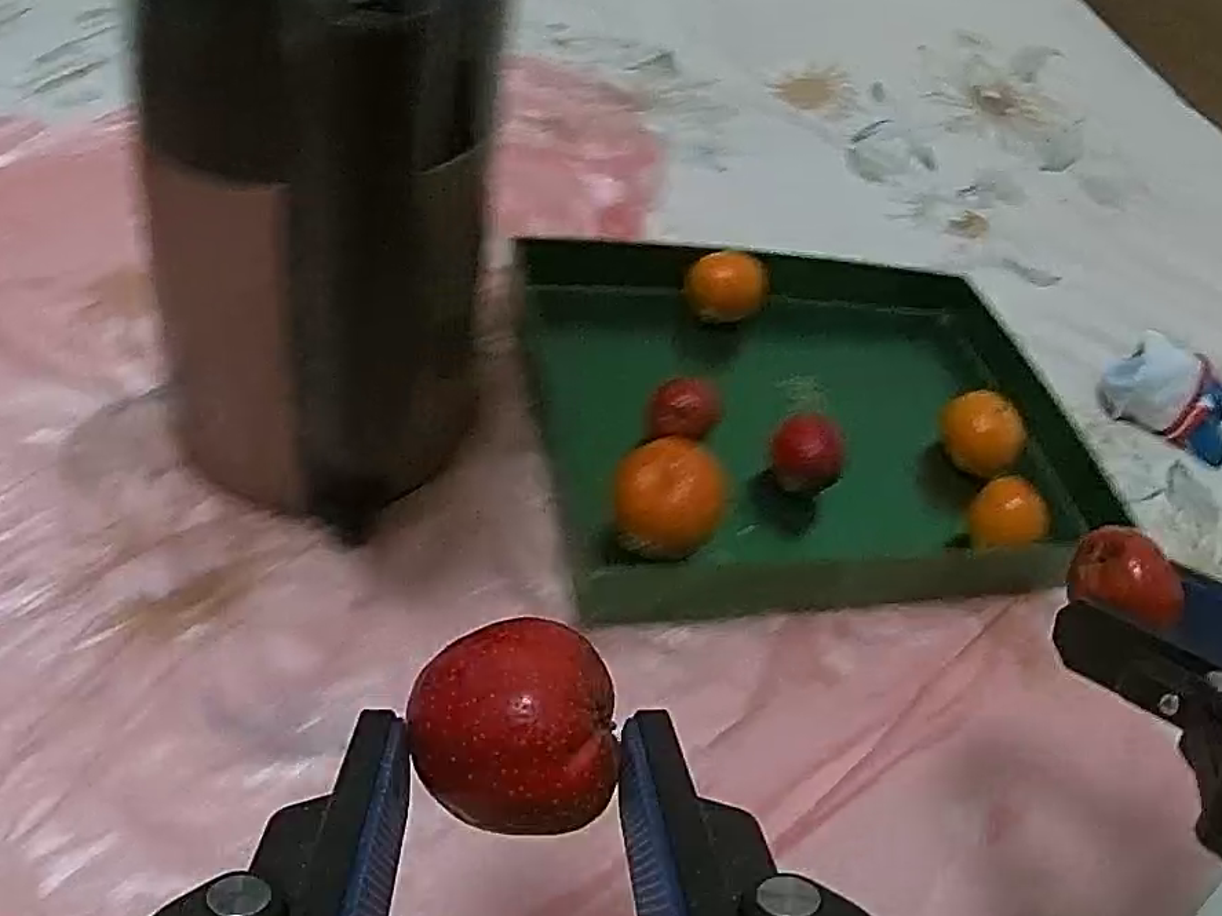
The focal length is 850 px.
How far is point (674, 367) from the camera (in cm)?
41.5
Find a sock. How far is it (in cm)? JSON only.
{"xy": [1171, 394], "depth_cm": 41.0}
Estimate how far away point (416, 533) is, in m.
0.335
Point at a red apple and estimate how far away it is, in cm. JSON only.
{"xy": [510, 721], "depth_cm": 11.0}
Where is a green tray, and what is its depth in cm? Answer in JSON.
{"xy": [834, 583], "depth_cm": 31.3}
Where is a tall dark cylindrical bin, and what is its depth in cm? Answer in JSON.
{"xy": [317, 194], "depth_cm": 18.3}
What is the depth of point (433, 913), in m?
0.224
